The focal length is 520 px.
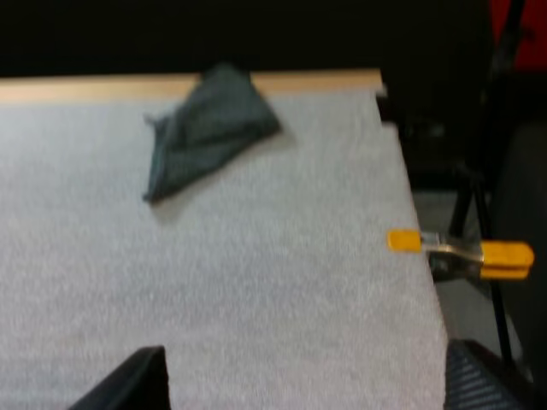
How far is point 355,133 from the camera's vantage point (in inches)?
19.82

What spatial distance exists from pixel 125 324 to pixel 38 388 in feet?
0.227

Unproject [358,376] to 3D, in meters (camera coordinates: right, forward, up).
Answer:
(0.052, 0.347, -0.108)

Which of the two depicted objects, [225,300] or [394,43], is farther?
[394,43]

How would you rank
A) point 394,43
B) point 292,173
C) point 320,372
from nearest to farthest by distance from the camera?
point 320,372 < point 292,173 < point 394,43

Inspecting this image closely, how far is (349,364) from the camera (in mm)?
354

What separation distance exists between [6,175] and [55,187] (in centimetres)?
5.4

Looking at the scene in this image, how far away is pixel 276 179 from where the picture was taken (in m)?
0.472

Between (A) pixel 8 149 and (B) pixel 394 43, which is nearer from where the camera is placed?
(A) pixel 8 149

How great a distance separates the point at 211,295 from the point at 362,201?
0.153 metres

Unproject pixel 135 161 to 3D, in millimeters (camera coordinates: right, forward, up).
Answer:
(-137, 495, 49)

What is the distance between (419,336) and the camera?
0.363m

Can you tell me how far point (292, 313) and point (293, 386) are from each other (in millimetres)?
59

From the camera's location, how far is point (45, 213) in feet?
1.519

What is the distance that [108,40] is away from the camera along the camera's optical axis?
0.829 m

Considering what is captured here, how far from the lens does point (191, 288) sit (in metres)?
0.406

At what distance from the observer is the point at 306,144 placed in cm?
49.8

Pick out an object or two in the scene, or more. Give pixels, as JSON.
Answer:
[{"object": "crumpled towel", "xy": [205, 129]}, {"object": "orange clamp", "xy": [461, 251]}]
